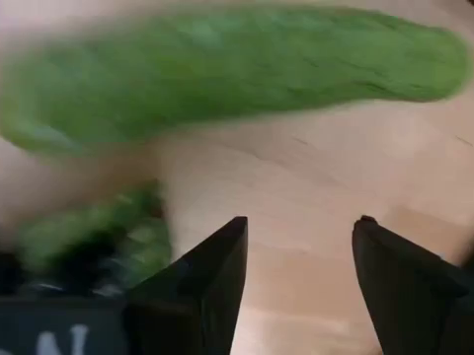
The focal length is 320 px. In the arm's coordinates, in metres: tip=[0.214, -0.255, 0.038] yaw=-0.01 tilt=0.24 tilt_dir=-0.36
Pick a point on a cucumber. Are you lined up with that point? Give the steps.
Cucumber: at (208, 63)
Spot straight below the gripper: (271, 173)
Gap right in the picture ≈ -0.026 m
Gap up in the picture ≈ 0.052 m
Picture right, in the arm's axes = (cos(yaw), sin(yaw)) = (cos(-0.01), sin(-0.01)) = (1.000, -0.010)
Picture up, in the arm's axes = (-sin(yaw), cos(yaw)) = (0.010, 1.000)
Move = gap right · picture right + gap up · picture up = -0.026 · (1.000, -0.010) + 0.052 · (0.010, 1.000) = (-0.025, 0.052) m
New position = tip + move = (0.214, -0.255) + (-0.025, 0.052) = (0.189, -0.203) m
Length of the move = √((-0.025)² + 0.052²) = 0.058 m
Lined up (within 0.02 m)? 0.058 ≥ 0.02, so no
